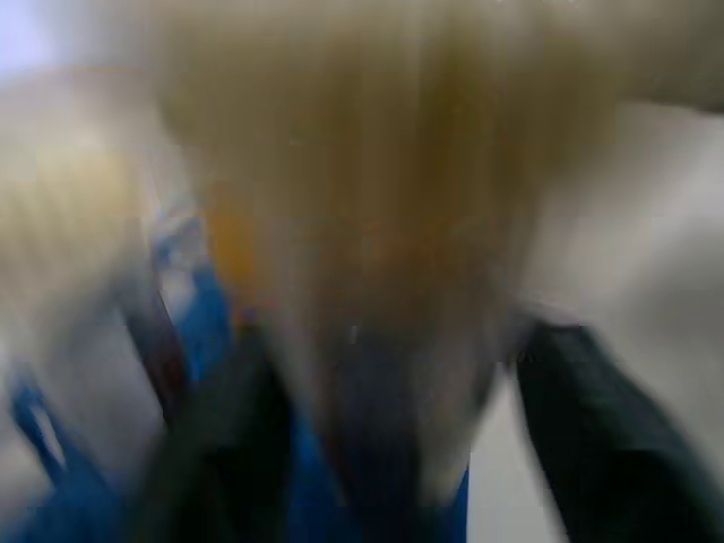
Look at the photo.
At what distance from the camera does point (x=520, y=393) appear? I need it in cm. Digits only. 7.9
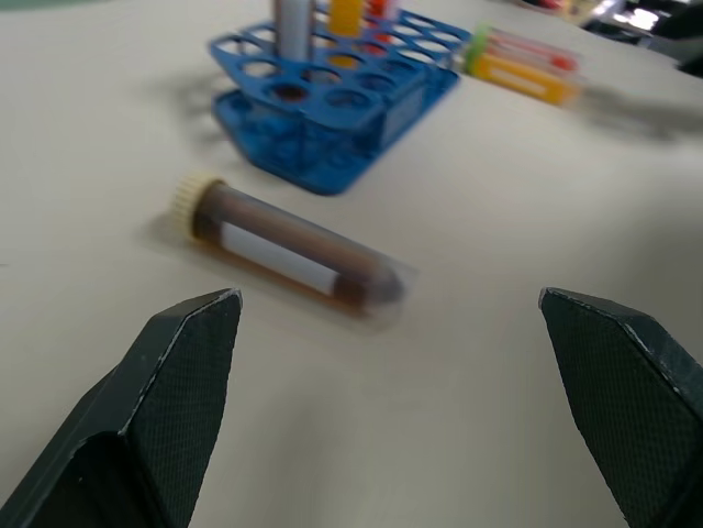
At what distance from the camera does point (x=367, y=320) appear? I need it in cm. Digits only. 19.8
